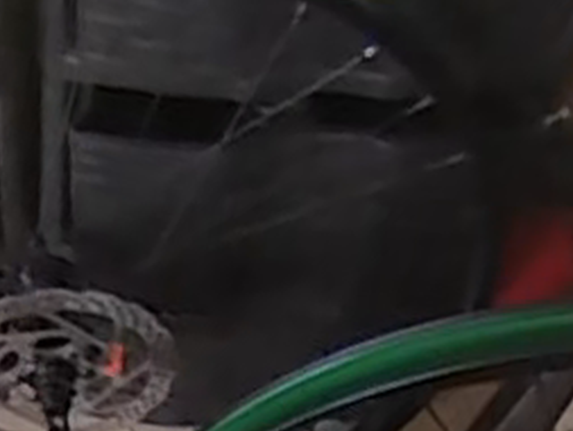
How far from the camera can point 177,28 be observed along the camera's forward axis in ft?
2.519

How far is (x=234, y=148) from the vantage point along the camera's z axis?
792 millimetres

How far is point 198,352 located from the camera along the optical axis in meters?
0.995

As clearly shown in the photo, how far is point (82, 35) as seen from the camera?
77.6 cm

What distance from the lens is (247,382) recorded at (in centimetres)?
103.5

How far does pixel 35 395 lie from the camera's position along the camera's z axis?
0.815 m

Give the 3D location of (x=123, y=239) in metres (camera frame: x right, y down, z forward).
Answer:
(-0.108, 0.016, 0.868)

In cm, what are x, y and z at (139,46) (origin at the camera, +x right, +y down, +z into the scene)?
(-8.7, -9.9, 78.2)

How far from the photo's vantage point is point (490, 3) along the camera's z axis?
0.778 meters

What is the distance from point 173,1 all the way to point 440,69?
167 millimetres

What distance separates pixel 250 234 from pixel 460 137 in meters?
0.152

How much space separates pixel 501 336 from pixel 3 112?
375 millimetres

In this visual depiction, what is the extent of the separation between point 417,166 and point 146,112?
0.556 feet

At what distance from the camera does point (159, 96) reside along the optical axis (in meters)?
0.815

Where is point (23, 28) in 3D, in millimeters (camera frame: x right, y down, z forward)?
(-150, -107, 751)

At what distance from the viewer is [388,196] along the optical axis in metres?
0.844

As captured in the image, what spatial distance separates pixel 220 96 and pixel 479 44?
0.515 feet

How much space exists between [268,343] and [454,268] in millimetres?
153
